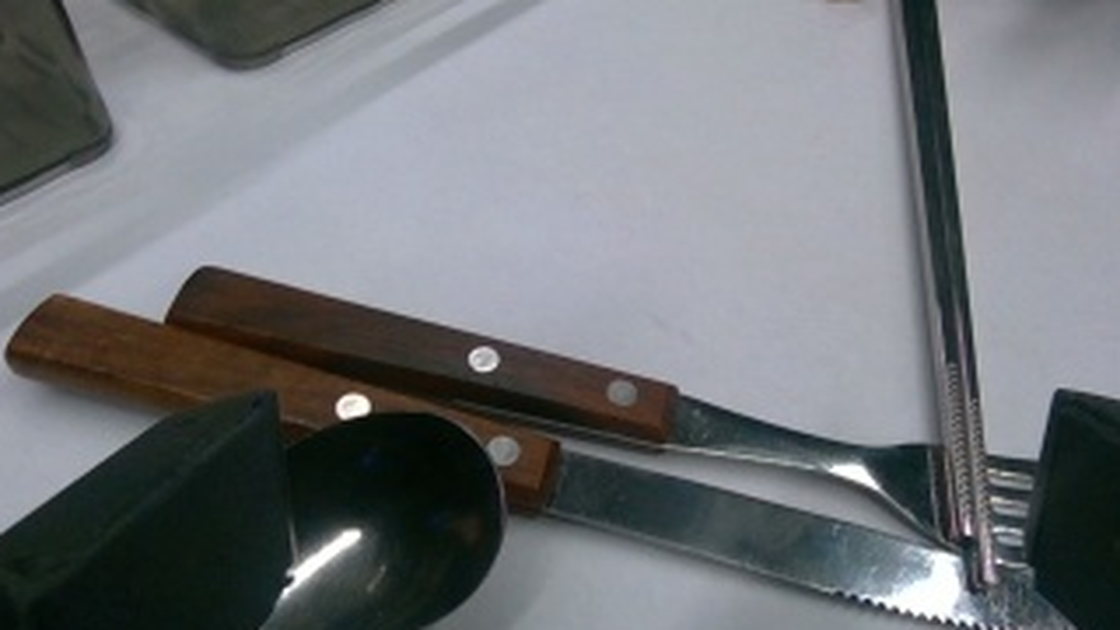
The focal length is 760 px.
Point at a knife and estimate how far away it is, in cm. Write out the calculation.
Pixel: (89, 348)
Edges: (530, 511), (550, 440)
Apparent size = √((550 − 530)² + (511 − 440)²) = 74 px
True size ≈ 1.3 cm
Depth = focal length × true size / apparent size = 760 × 1.3 / 74 = 13.4 cm
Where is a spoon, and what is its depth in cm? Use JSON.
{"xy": [393, 481], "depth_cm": 12.1}
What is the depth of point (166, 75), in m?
0.198
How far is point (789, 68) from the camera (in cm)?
23.6
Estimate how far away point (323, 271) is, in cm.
16.4
